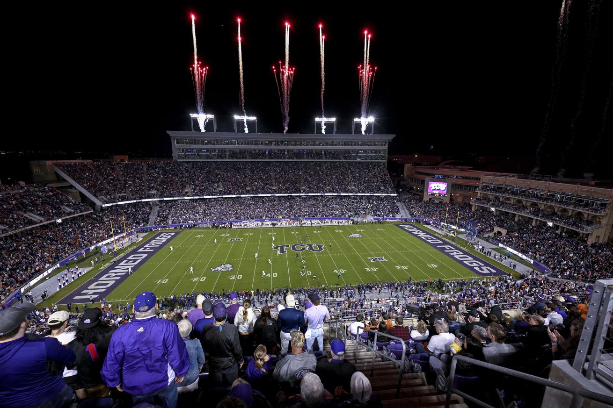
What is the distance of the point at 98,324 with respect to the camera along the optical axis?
4.51m

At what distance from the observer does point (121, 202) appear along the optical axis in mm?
48656

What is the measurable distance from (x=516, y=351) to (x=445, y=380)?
60.3 inches

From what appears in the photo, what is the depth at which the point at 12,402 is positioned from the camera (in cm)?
301

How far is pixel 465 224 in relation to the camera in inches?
1716

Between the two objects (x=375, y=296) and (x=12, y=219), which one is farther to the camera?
(x=12, y=219)

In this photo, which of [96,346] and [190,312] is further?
[190,312]

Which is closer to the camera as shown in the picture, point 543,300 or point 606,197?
point 543,300

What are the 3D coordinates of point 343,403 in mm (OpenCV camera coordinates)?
(440, 2391, 3268)

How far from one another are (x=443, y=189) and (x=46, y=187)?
230ft

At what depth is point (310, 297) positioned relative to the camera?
23.5ft

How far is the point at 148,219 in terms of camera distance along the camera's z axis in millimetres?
48094

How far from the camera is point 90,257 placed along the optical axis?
110ft

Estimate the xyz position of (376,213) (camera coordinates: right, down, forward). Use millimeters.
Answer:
(14076, 1883, 54938)

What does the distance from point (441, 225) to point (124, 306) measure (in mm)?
46378

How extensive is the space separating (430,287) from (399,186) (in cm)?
5028

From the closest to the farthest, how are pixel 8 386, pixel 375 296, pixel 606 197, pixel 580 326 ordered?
pixel 8 386 < pixel 580 326 < pixel 375 296 < pixel 606 197

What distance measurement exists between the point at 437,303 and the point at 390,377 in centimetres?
1831

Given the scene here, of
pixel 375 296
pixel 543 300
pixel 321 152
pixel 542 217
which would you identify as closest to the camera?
pixel 543 300

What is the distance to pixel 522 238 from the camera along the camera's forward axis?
36312mm

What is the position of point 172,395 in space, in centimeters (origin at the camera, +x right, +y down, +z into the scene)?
(-187, 267, 381)

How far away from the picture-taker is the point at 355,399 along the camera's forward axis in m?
3.29

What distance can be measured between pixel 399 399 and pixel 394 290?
22807 mm
